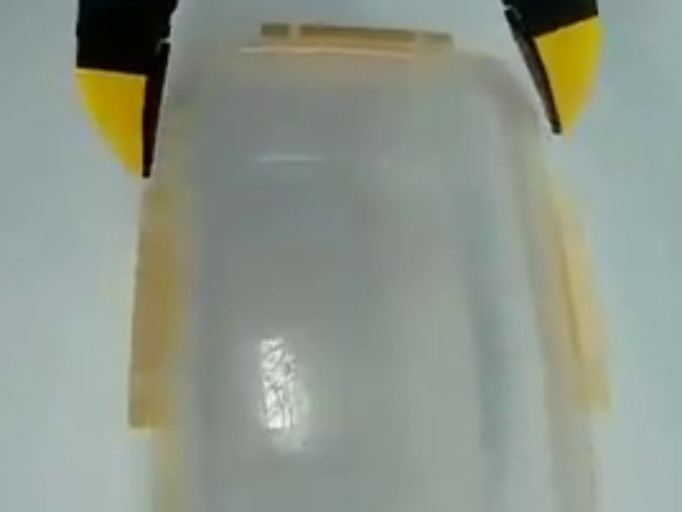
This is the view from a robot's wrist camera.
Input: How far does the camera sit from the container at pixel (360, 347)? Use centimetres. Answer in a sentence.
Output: From the lens, the container at pixel (360, 347) is about 19.3 centimetres away.
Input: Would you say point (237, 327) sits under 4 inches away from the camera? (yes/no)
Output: No
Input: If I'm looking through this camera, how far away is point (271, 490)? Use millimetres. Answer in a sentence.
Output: From where the picture was taken, point (271, 490) is about 170 millimetres away.
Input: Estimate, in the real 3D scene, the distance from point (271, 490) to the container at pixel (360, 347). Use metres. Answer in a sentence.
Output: As the crow flies, point (271, 490) to the container at pixel (360, 347) is 0.060 metres.
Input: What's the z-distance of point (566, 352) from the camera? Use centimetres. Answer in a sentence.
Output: Point (566, 352) has a depth from the camera of 20.0 centimetres.
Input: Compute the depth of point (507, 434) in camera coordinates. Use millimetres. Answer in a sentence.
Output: From the viewpoint of this photo, point (507, 434) is 185 millimetres away.
